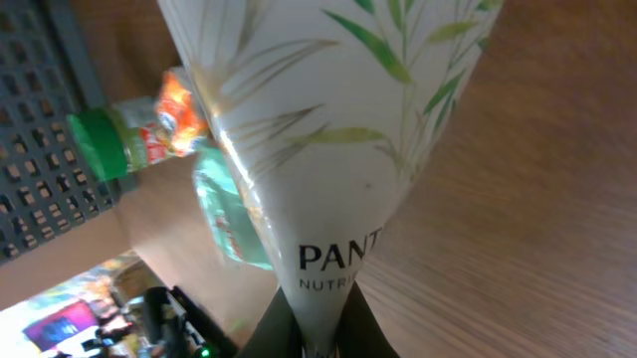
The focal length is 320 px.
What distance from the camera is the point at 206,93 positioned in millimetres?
62

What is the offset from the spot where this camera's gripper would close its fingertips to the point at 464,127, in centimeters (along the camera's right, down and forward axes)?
(6.3, -5.6, 4.1)

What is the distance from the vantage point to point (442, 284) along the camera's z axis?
0.175 meters

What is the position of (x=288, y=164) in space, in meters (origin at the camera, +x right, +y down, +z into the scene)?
(-0.005, -0.002, 0.060)

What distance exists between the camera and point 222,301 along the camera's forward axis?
1.565ft

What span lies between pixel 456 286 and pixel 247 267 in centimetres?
24.7

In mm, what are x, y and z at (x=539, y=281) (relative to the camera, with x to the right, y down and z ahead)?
(96, 45, 137)

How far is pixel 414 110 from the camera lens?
61mm

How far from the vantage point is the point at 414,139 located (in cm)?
6.3

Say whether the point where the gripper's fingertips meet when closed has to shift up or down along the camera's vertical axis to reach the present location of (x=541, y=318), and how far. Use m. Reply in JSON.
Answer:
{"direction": "down", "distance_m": 0.028}

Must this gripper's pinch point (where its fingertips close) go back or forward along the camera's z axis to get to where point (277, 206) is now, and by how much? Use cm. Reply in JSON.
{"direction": "back", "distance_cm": 3.2}

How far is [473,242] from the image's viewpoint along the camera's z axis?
0.152 metres

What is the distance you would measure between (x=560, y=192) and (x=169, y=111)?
11.10 inches

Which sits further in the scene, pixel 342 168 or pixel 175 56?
pixel 175 56

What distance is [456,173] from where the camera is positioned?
145 millimetres

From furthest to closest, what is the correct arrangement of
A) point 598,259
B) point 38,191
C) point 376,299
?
1. point 38,191
2. point 376,299
3. point 598,259

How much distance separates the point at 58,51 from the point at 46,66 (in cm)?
2.6

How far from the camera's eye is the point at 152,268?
2.565 ft

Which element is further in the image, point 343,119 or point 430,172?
point 430,172

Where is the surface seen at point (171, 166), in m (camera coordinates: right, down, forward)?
(-0.182, -0.014, 0.407)

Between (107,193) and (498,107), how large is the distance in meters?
0.599

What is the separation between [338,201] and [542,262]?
11.9cm

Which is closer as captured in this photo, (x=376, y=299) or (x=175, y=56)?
(x=376, y=299)

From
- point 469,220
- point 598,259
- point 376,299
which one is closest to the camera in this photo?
point 598,259

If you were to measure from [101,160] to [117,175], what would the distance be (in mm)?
26

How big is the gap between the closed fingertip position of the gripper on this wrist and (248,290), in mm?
319

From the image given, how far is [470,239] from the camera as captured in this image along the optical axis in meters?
0.153
